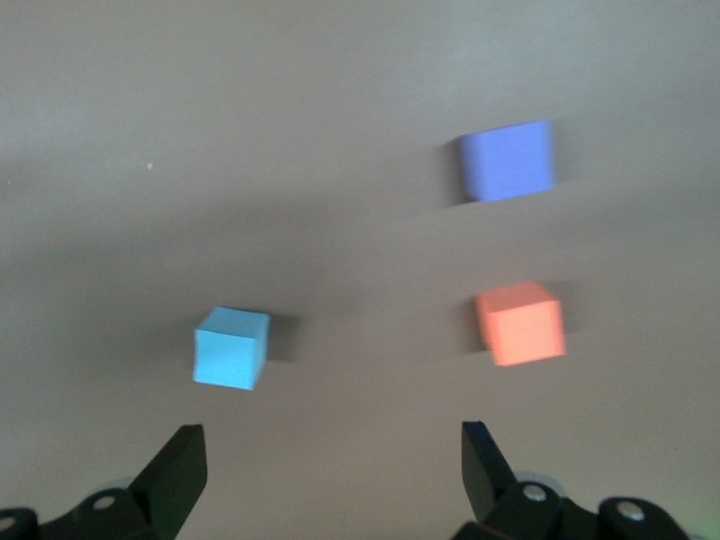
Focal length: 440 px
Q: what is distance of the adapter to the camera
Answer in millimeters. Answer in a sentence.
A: I can't answer that: there isn't an adapter in the photo.
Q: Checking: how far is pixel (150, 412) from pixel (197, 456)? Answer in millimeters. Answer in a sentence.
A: Pixel (197, 456) lies at a distance from pixel (150, 412) of about 453 mm.
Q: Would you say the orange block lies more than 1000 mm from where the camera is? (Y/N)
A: N
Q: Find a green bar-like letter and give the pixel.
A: This image doesn't seem to have a green bar-like letter in it.
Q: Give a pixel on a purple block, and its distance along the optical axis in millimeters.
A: (509, 159), 373 mm
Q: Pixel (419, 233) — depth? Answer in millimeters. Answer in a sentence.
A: From where the picture was taken, pixel (419, 233) is about 458 mm away.
